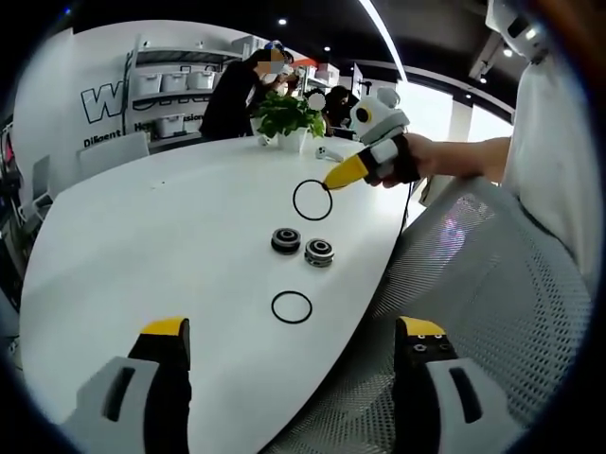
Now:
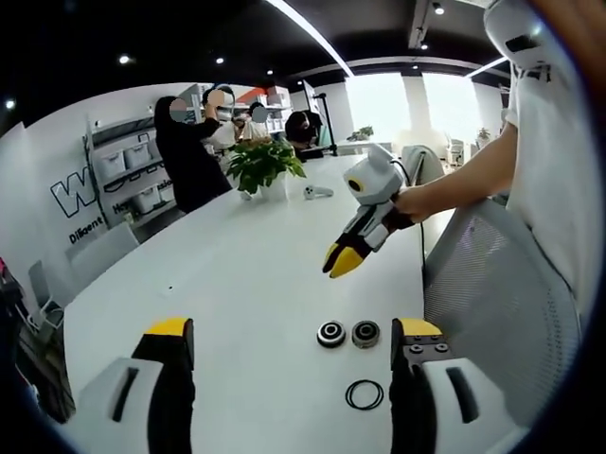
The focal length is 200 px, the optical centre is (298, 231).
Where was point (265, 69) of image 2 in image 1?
[323, 44]
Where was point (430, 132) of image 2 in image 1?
hidden
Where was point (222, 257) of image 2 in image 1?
[220, 173]
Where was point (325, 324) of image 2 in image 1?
[283, 229]
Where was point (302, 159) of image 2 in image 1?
[329, 132]
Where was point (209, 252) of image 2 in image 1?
[210, 168]
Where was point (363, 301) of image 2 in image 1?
[330, 231]
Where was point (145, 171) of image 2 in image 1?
[177, 100]
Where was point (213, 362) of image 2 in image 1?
[167, 237]
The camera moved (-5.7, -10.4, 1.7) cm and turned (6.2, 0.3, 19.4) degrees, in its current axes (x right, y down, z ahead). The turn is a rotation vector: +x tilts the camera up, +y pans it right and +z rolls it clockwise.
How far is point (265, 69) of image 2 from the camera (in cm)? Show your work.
Match in image 1: (323, 44)
Lens distortion: too large to triangulate
Estimated depth ~ 337.8 cm
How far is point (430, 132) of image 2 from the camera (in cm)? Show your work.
Match in image 1: hidden, so can't triangulate
Estimated depth ~ 401.8 cm
